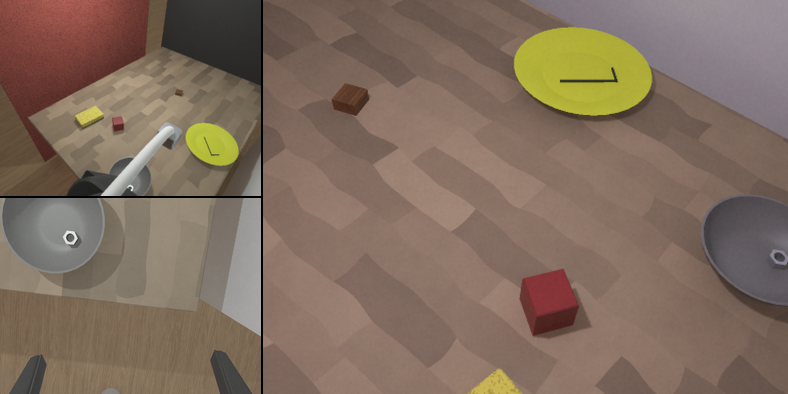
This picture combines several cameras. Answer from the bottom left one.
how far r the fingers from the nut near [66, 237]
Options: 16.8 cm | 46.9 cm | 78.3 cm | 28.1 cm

28.1 cm

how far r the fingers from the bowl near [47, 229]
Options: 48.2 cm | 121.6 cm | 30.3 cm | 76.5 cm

30.3 cm

